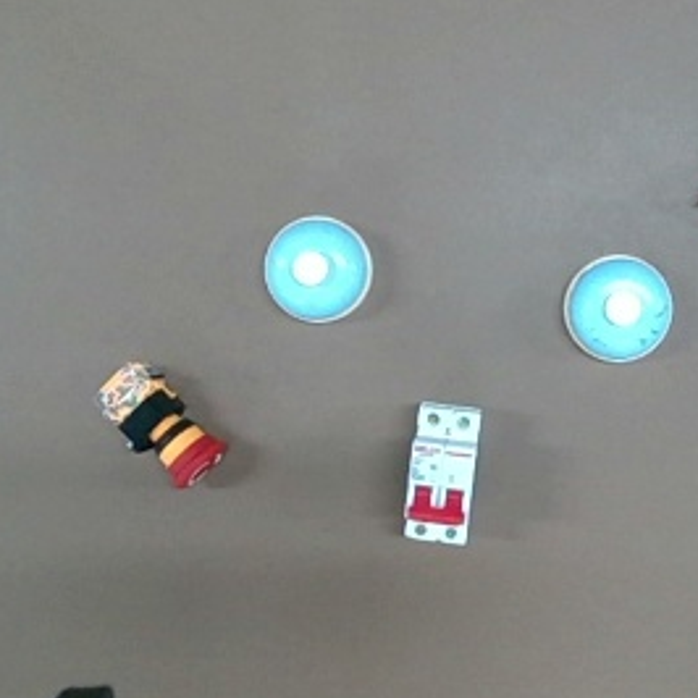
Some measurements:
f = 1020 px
Query: Tapping the light blue dome bell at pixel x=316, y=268 on its right side as the camera sees it: will that move the light blue dome bell away from the white circuit breaker?
Result: Yes.
Query: If we want the white circuit breaker and the light blue dome bell less likely to touch, which way should the light blue dome bell be nudged sideways in the picture, right or left?
Result: Left.
Query: Going from the bottom of the image toward the top, which do you get to later: the white circuit breaker or the light blue dome bell?
Result: The light blue dome bell.
